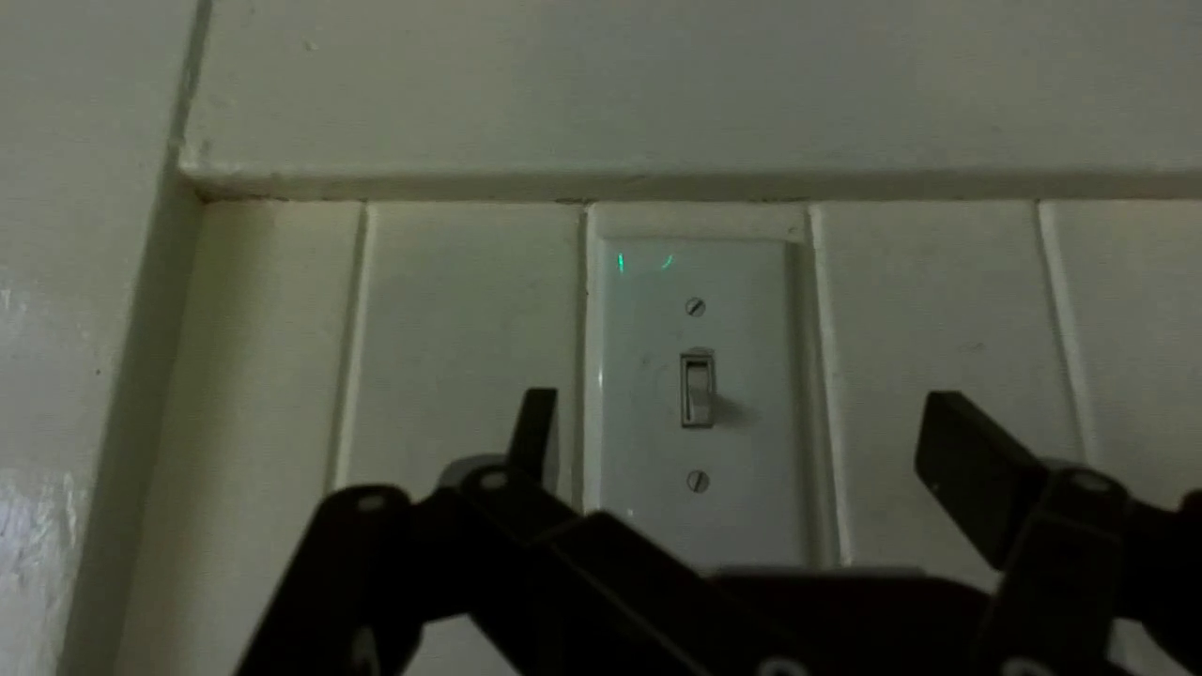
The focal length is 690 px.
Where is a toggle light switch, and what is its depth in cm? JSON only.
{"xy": [697, 395], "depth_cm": 23.3}
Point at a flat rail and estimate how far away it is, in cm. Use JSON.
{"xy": [656, 84], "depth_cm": 25.4}
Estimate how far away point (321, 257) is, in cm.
25.3
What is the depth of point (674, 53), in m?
0.258
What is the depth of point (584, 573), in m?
0.086
